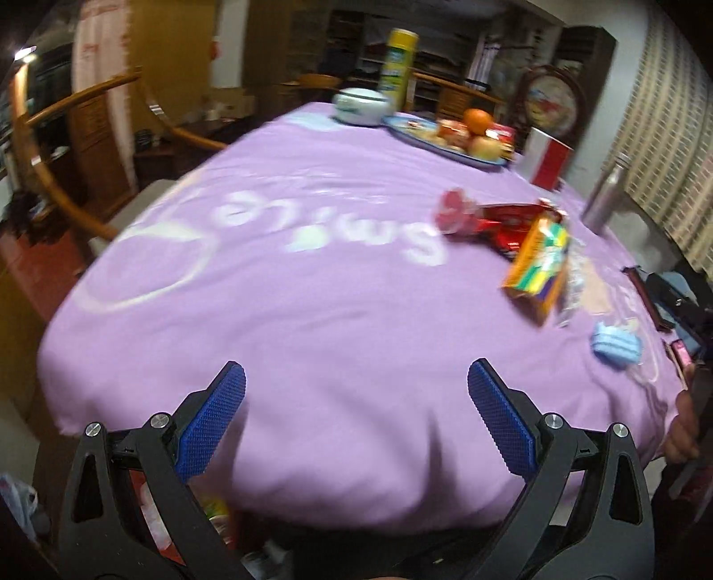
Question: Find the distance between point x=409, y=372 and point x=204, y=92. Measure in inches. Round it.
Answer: About 105 inches.

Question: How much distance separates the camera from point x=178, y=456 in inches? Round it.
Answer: About 2 inches.

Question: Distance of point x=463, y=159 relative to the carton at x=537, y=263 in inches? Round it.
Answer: About 14 inches.

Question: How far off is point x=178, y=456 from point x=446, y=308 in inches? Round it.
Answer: About 8 inches.

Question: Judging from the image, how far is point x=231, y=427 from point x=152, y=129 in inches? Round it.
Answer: About 84 inches.

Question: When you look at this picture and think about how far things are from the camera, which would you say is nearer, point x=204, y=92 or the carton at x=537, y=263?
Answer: The carton at x=537, y=263.

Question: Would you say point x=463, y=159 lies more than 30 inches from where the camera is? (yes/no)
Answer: No.

